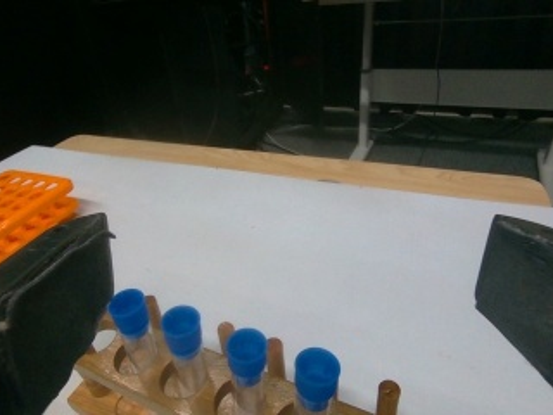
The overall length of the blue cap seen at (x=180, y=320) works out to 0.021 m.
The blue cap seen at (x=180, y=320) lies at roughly 0.158 m from the camera.
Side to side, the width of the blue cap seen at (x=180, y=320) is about 0.014 m.
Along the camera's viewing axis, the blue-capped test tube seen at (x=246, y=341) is 0.149 m out.
